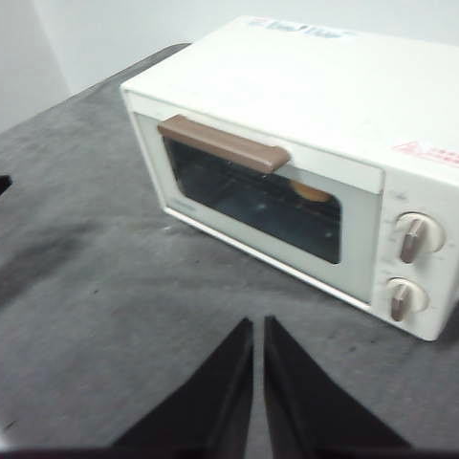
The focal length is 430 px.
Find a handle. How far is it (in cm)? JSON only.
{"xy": [223, 144], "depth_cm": 36.7}
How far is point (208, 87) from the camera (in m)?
0.419
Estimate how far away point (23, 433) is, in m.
0.402
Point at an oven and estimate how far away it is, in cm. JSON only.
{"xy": [344, 163], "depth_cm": 32.4}
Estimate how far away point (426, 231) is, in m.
0.311
